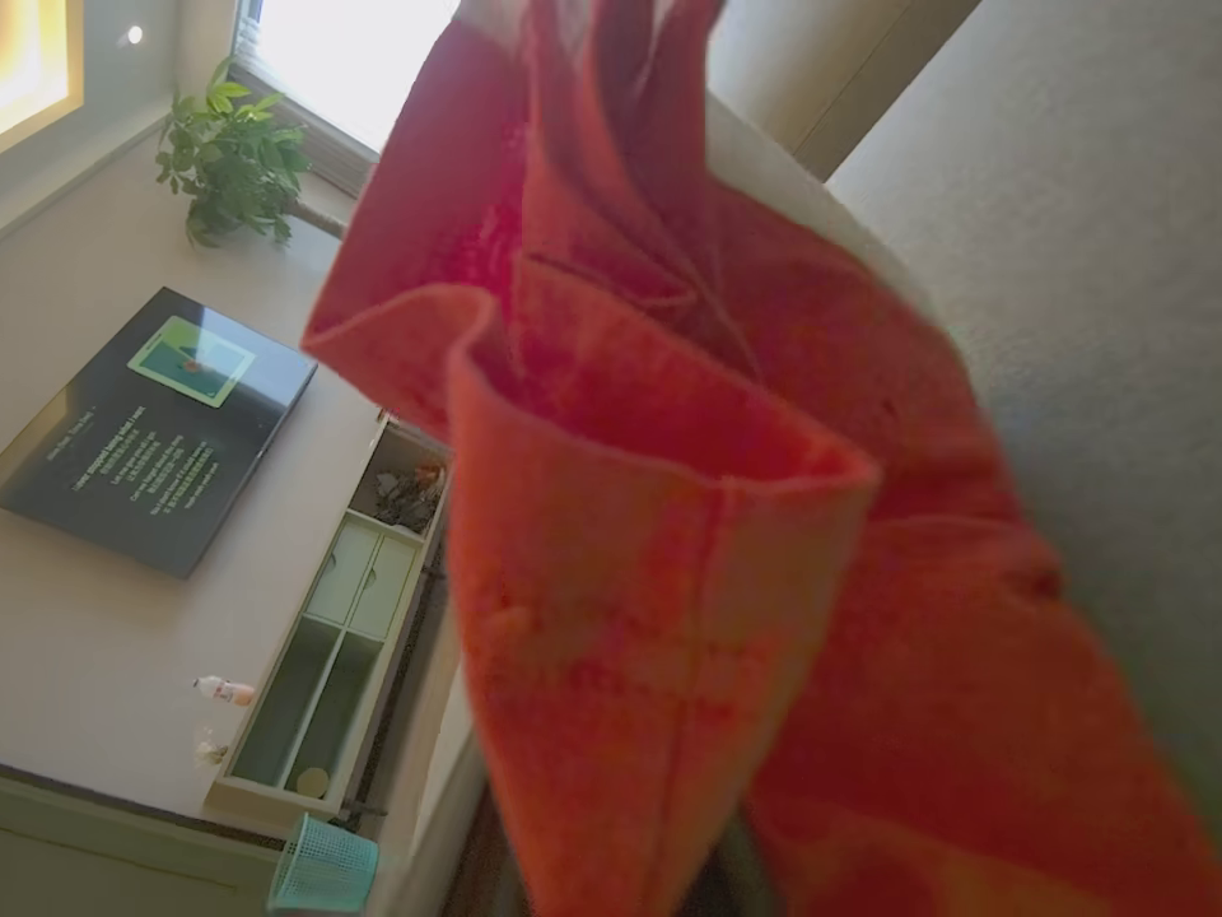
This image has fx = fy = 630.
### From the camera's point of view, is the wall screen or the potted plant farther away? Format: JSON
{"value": "potted plant"}

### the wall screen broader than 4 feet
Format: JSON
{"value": false}

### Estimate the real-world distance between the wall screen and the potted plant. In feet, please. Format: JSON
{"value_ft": 4.7}

